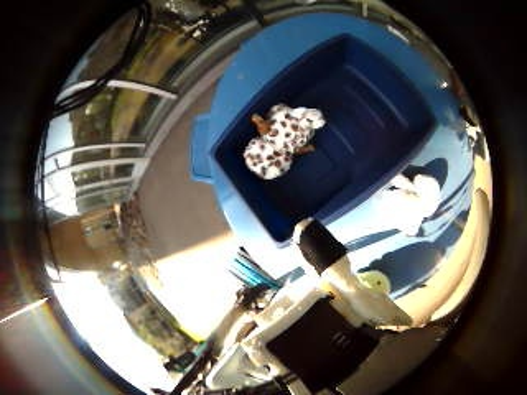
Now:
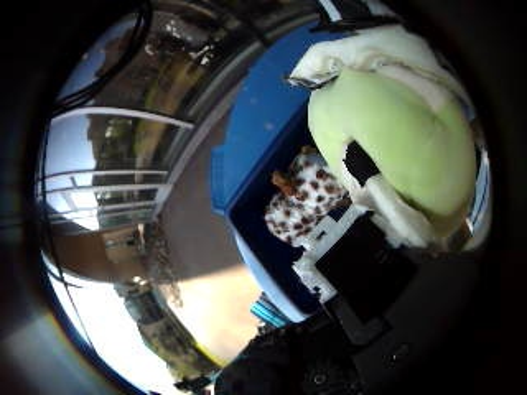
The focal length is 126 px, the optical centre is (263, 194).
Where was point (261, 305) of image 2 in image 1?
[239, 262]
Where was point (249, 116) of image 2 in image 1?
[237, 82]
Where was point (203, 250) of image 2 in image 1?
[181, 225]
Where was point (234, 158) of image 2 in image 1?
[220, 116]
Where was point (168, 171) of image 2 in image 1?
[146, 144]
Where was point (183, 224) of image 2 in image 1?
[160, 200]
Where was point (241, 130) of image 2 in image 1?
[228, 93]
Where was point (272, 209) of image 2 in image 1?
[250, 146]
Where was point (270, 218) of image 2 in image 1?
[249, 153]
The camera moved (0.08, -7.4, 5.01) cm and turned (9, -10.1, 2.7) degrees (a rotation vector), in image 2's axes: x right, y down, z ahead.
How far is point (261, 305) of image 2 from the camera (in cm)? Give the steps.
Match in image 1: (239, 262)
Lens distortion: too large to triangulate
Depth ≈ 37.7 cm
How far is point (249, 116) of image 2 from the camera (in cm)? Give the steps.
Match in image 1: (237, 82)
Lens distortion: too large to triangulate
Depth ≈ 28.2 cm
